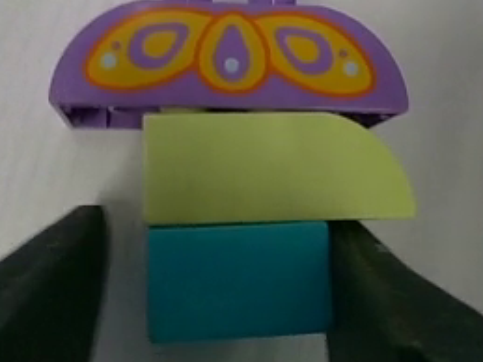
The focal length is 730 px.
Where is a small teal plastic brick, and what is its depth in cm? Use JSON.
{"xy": [224, 280], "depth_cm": 12.3}
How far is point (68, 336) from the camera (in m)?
0.118
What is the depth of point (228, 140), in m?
0.123
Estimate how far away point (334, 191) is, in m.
0.123
